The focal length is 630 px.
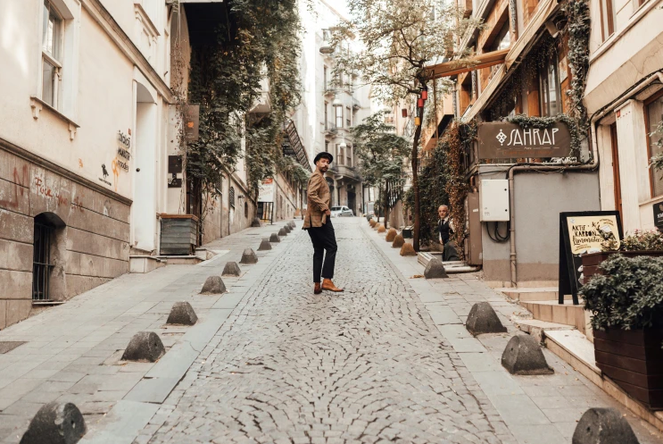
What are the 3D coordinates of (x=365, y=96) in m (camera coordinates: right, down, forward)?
(3.90, -14.47, 72.55)

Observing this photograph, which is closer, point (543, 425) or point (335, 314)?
point (543, 425)

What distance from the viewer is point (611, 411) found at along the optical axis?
3851 mm

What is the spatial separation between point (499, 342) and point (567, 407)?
1821mm

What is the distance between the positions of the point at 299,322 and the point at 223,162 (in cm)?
1075

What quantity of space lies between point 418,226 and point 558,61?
5.01 metres

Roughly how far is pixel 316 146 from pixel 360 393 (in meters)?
56.6

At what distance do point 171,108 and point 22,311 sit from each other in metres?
8.75

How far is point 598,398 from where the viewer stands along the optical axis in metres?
4.83

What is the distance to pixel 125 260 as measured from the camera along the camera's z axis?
12.0m

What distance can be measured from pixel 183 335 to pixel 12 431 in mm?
2703

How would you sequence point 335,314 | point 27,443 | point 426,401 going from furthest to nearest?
1. point 335,314
2. point 426,401
3. point 27,443

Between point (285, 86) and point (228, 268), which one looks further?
point (285, 86)

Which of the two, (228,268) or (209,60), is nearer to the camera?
(228,268)

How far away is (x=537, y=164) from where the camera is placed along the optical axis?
405 inches

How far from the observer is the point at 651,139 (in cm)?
923

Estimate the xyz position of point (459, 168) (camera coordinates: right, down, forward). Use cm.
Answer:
(247, -103, 1213)

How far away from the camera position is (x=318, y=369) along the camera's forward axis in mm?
5604

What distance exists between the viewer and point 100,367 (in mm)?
5761

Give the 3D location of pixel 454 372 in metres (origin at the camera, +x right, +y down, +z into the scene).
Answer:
(1.09, 1.33, 5.59)

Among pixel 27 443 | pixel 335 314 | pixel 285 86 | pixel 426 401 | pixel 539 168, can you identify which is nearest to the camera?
pixel 27 443

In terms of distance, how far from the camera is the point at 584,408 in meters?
4.65

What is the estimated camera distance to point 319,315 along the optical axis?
781 centimetres
